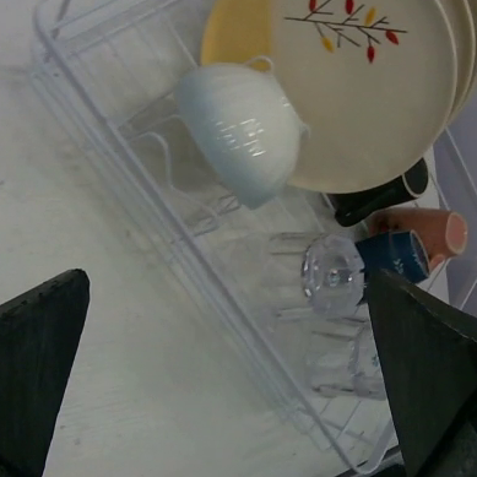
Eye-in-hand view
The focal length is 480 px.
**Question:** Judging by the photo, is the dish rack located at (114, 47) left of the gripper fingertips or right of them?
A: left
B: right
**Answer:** A

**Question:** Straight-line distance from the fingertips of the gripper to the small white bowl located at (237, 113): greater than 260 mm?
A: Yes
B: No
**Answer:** B

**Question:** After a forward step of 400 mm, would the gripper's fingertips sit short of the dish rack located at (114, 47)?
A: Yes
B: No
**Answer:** B

